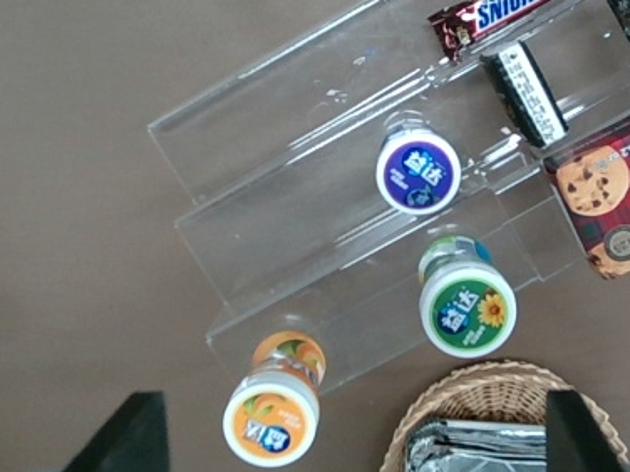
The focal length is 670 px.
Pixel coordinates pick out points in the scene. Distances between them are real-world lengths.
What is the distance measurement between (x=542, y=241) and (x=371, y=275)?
154mm

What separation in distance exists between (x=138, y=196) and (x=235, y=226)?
9.0cm

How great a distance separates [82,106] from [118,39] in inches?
2.58

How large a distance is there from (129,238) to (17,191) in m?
0.103

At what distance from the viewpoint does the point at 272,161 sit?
58.2 cm

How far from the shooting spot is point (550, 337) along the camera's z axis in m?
0.600

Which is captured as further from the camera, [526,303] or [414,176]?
[526,303]

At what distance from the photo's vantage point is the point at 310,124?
0.567 m

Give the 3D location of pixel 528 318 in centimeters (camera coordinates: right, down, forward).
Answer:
(19.4, 7.7, 59.8)

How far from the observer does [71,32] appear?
577 millimetres

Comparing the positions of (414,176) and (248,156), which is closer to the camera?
(414,176)

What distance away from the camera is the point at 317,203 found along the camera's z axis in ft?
1.926

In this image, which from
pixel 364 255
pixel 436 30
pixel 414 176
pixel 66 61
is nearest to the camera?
pixel 414 176

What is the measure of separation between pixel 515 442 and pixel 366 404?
14.0 centimetres

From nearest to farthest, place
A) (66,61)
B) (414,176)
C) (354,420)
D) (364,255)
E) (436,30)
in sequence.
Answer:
(414,176) → (436,30) → (364,255) → (66,61) → (354,420)

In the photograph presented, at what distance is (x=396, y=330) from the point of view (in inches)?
21.76

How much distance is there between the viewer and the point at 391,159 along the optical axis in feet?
1.249

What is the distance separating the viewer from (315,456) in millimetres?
659

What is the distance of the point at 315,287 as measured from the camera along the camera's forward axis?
0.564m

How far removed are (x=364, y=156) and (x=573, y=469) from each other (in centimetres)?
46.9

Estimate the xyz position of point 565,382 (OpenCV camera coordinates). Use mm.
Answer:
(229, 135, 601)

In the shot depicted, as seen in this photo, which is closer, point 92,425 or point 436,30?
point 436,30

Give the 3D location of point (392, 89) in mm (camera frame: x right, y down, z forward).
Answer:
(65, -123, 549)
